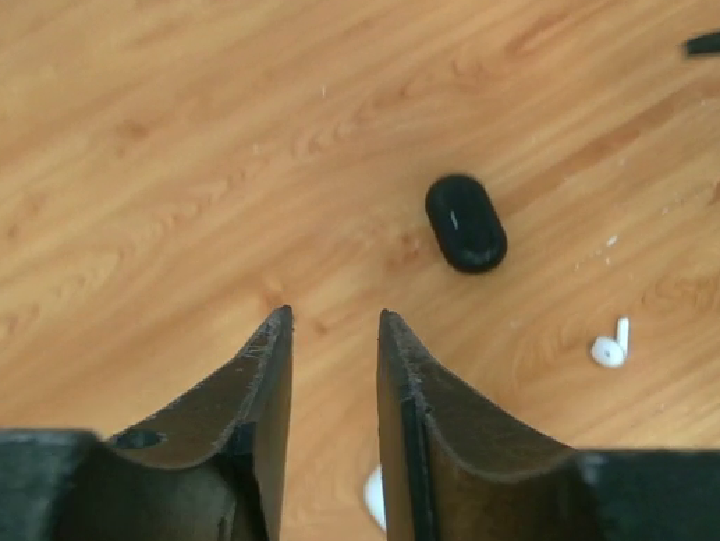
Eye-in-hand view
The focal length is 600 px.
| estimated depth of the surface at (34, 221) | 42.7 cm |
| estimated depth of the surface at (305, 497) | 34.9 cm |
| estimated depth of the surface at (467, 218) | 36.2 cm |
